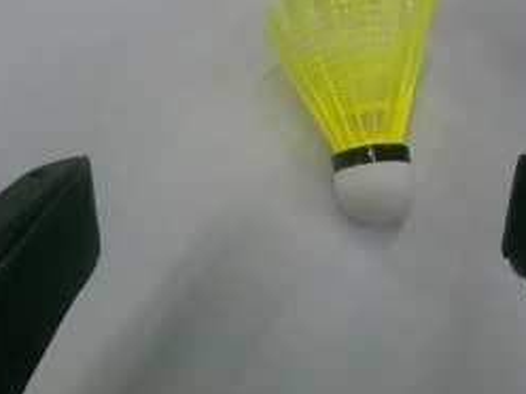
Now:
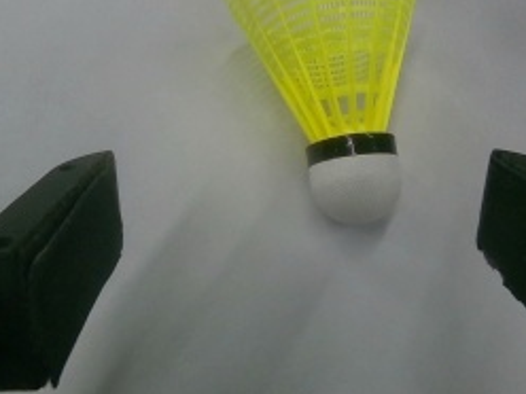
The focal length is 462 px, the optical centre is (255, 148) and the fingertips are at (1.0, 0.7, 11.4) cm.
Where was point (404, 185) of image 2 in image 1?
[417, 189]
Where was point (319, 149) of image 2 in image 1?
[343, 157]
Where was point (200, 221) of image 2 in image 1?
[227, 224]
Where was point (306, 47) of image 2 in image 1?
[334, 71]
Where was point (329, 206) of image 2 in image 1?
[352, 207]
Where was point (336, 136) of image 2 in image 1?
[358, 147]
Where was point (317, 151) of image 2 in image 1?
[341, 159]
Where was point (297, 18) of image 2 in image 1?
[327, 46]
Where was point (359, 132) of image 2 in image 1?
[378, 143]
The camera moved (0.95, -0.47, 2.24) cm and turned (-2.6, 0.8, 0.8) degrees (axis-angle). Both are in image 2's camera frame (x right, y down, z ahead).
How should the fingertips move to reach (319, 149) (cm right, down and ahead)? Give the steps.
Match in image 1: (343, 157)
Lens distortion: small, but there's too little parallax to triangulate reliably
Depth by eye ≈ 13.1 cm
Right of the camera = (x - centre x) × depth / focal length = (319 - 255) × 13.1 / 462 = 1.8 cm
Down from the camera = (y - centre y) × depth / focal length = (149 - 148) × 13.1 / 462 = 0.0 cm
From the fingertips = (right, down, depth) - fingertips = (1.8, 0.0, 13.1) - (1.0, 0.7, 11.4) = (0.8, -0.7, 1.7) cm
If I closed now, would that point be between the fingertips? no
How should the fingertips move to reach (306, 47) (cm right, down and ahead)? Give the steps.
Match in image 1: (334, 71)
Lens distortion: small
Without the rotation = (334, 71) rotated by (2.6, -0.8, -0.8) degrees = (327, 48)
Disparity in x = 327 - 306 = 21 px
Pixels from centre = 327 - 255 = 72 px
Depth = (focal length × move right - pixels from centre × move ahead) / disparity = (462 × 0.95 - 72 × 2.24) / 21 = (438.9 - 161.28) / 21 = 277.62 / 21 = 13.2 cm
Right of the camera = (x - centre x) × depth / focal length = (306 - 255) × 13.2 / 462 = 1.5 cm
Down from the camera = (y - centre y) × depth / focal length = (47 - 148) × 13.2 / 462 = -2.9 cm
From the fingertips = (right, down, depth) - fingertips = (1.5, -2.9, 13.2) - (1.0, 0.7, 11.4) = (0.5, -3.6, 1.8) cm
If I closed now, would that point be between the fingertips? no
